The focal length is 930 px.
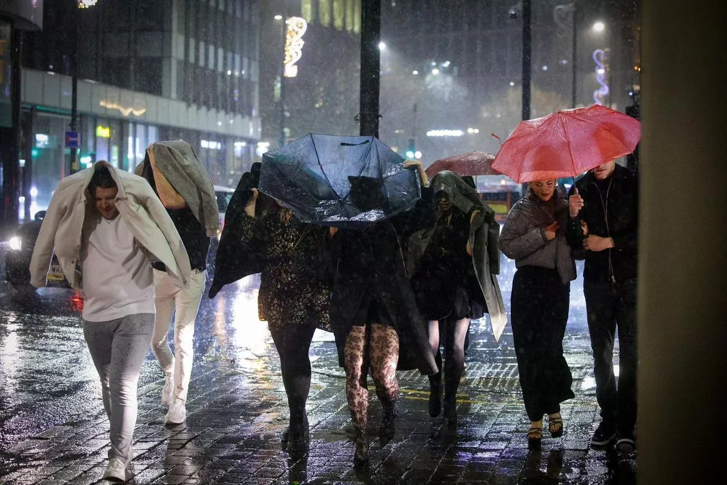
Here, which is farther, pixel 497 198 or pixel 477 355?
pixel 497 198

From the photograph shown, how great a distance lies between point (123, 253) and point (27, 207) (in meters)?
35.1

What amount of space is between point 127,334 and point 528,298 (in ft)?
8.80

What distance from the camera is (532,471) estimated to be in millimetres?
5691

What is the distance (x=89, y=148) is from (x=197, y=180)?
49989 millimetres

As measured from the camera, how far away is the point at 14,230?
3033 centimetres

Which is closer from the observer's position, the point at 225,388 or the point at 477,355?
the point at 225,388

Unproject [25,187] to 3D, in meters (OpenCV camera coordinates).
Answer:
(-14.23, -2.33, 39.00)

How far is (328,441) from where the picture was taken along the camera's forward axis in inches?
258

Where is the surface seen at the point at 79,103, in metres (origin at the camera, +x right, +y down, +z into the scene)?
(-15.82, -7.70, 51.50)

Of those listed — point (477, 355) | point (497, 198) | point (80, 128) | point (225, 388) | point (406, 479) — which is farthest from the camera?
point (80, 128)

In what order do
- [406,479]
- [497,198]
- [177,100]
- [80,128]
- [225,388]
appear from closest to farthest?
[406,479] < [225,388] < [497,198] < [80,128] < [177,100]

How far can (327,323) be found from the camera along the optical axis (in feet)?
20.9

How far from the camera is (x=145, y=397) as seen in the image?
8.02 metres

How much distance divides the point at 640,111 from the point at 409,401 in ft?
19.3

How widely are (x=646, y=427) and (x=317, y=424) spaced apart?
5.01 m

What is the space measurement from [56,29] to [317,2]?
30823 millimetres

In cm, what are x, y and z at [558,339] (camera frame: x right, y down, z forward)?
(134, 66, 637)

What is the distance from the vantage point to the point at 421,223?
6.14 metres

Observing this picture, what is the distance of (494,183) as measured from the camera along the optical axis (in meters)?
76.9

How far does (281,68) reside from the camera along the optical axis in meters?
62.4

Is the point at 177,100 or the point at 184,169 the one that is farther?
the point at 177,100

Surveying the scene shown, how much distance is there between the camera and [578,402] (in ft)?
25.4
